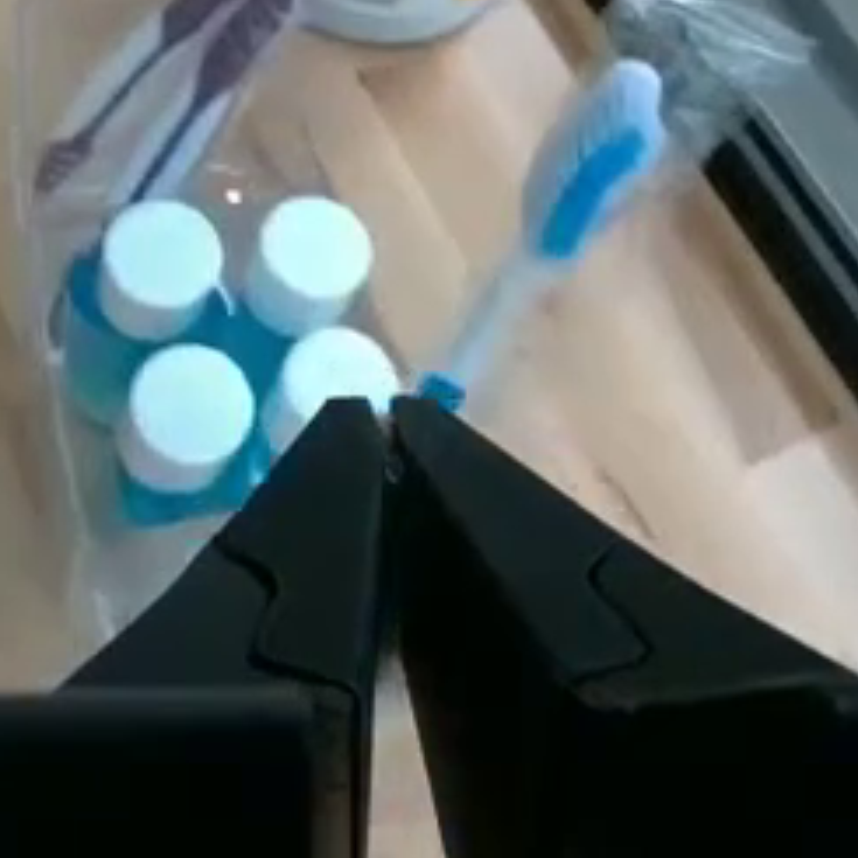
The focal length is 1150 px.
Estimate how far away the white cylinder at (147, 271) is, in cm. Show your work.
Physical size ~ 2.2 cm
Edge pixels: (103, 271), (218, 271)
Size in pixels = 218 - 103 = 115 px
Depth = focal length * physical size / size in pixels = 1150 * 2.2 / 115 = 22.0 cm
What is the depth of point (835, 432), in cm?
34.5
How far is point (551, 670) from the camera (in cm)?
6.3
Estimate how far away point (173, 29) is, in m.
0.26
